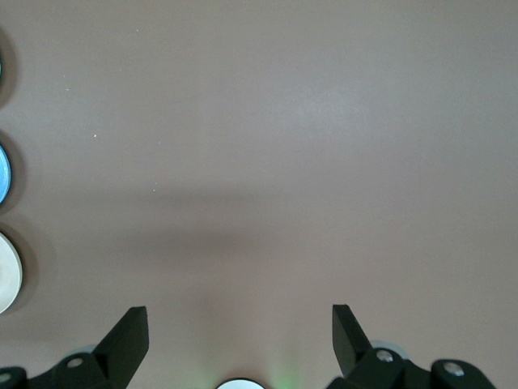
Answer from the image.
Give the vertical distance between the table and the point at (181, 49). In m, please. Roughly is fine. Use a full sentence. The point at (181, 49) is 0.00 metres above the table.
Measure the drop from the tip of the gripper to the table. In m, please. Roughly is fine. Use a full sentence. To bring its tips level with the table, the hand must descend 0.48 metres.
